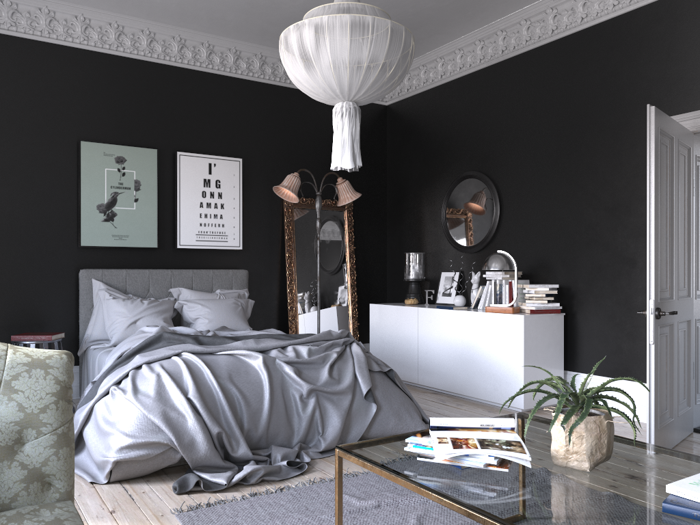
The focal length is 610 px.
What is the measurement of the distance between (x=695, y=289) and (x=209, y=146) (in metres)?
5.04

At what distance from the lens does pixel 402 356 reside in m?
6.85

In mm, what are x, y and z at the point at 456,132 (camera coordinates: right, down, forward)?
(1245, -1648, 7052)

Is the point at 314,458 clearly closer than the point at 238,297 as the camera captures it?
Yes

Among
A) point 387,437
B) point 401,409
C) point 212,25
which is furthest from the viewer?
point 212,25

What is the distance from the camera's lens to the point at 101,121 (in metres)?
6.22

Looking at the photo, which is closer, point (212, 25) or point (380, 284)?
point (212, 25)

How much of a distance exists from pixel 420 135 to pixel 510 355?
3.29 meters

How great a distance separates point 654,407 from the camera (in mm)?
4011

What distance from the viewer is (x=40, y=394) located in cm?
225

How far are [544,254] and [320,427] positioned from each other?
3.04 m

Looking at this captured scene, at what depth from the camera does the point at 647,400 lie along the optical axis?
13.2 feet

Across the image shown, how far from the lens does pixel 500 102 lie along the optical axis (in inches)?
255

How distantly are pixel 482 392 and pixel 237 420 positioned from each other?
8.91 ft

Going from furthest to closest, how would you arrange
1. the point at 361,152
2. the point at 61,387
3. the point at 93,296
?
the point at 361,152
the point at 93,296
the point at 61,387

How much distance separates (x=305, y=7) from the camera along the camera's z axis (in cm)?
605

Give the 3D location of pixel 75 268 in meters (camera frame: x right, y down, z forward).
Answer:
(-2.76, -0.06, 6.08)

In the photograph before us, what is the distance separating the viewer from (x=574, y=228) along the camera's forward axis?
5710 millimetres

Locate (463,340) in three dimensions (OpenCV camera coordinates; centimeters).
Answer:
(113, 66, 603)

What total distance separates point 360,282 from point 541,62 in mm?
3434

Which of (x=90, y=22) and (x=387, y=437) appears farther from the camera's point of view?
(x=90, y=22)

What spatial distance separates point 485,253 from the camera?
668 centimetres

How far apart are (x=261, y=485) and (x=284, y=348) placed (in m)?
1.30
